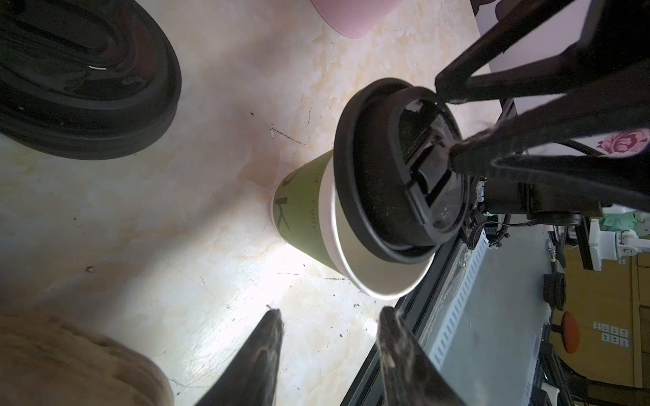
(1) The gripper stays where it is. In which sideways direction in the picture should the round black plastic sip lid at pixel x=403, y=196 be moved to line up with it?
Solution: left
(2) Suppose the gripper extends 1.8 centimeters forward. Do the fingertips end up short of the point level with the green paper cup?
Solution: yes
(3) Toward the green paper cup at pixel x=310, y=222, how far does the round black plastic sip lid at pixel x=403, y=196 need to go in each camera direction: left/right, up/down, forward/back? (in centimetres) Round it. Count left and up and forward as positive.
Solution: [+4, -1, +3]
